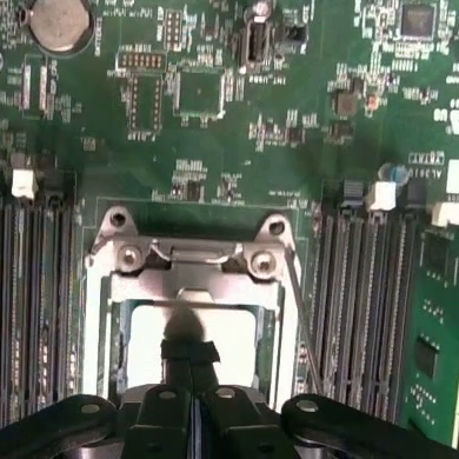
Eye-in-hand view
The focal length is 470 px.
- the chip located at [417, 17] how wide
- 1.2 cm
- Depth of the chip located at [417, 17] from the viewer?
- 16.3 cm
